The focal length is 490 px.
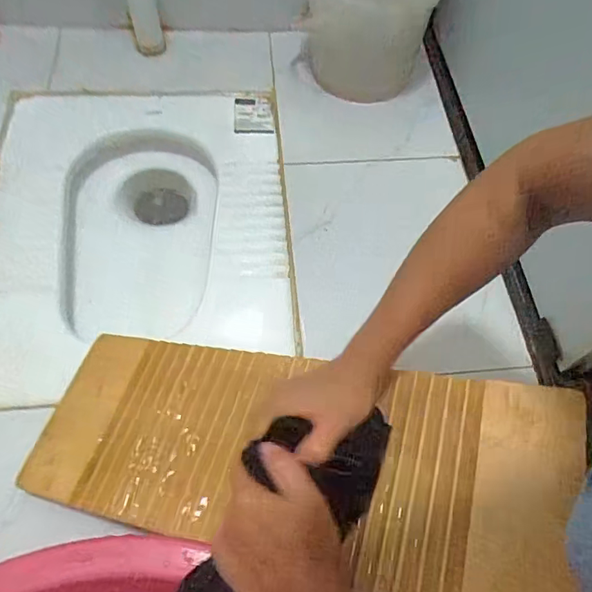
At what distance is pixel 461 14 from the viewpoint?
0.90 meters

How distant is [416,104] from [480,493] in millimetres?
772

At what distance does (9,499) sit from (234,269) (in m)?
0.39

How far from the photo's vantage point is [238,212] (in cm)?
77.6

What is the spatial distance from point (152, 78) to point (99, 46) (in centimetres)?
12.9

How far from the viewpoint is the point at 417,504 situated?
0.39 meters

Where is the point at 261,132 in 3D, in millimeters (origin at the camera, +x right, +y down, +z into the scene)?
(-60, -289, 887)

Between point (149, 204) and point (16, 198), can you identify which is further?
point (149, 204)

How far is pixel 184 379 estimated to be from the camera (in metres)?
0.55

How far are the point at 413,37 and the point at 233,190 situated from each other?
0.47 m

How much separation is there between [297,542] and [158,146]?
0.76 m

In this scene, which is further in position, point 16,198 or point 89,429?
point 16,198

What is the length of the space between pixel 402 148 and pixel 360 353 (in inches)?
21.87

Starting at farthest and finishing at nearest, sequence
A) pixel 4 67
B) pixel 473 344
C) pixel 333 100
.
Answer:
pixel 4 67 → pixel 333 100 → pixel 473 344

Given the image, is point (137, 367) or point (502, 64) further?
point (502, 64)

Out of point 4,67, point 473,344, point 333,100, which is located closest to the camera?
point 473,344

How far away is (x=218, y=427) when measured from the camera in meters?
0.50

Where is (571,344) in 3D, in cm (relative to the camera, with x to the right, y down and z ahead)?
(35.4, 6.4, 60.5)

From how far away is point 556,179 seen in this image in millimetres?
343

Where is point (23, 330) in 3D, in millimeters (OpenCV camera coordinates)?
(-370, 50, 677)

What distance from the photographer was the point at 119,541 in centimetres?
39.4

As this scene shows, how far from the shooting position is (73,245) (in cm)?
80.3

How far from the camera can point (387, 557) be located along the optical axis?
1.220 ft
